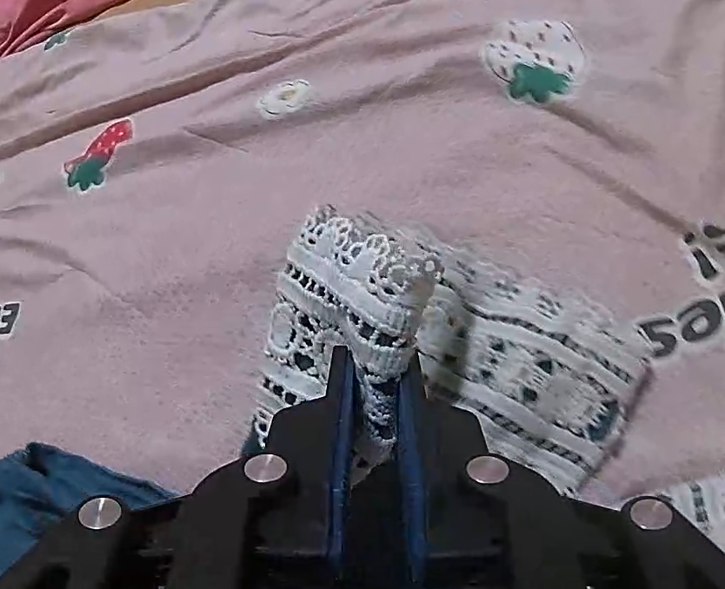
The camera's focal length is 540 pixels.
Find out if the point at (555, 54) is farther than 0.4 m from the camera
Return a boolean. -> false
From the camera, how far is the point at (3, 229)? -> roughly 33.3 cm
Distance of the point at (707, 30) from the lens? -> roughly 24.2 cm
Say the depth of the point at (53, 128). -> roughly 38.5 cm
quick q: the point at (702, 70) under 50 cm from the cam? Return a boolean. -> true
